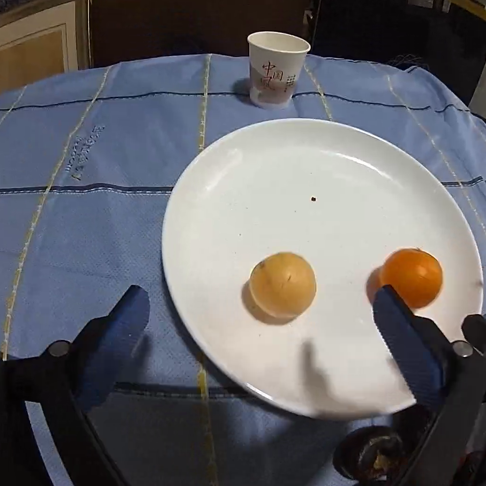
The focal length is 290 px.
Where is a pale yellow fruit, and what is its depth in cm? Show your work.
Location: (281, 283)
Edges: (256, 304), (311, 267)
Span in pixels = sqrt((311 - 256)^2 + (304 - 267)^2) = 66 px
Real span ≈ 3.9 cm
Distance = focal length * real span / span in pixels = 290 * 3.9 / 66 = 17.1 cm
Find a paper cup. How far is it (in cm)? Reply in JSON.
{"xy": [276, 55], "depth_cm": 27.7}
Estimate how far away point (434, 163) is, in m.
0.320
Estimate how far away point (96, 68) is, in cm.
36.9
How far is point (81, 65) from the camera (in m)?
0.829
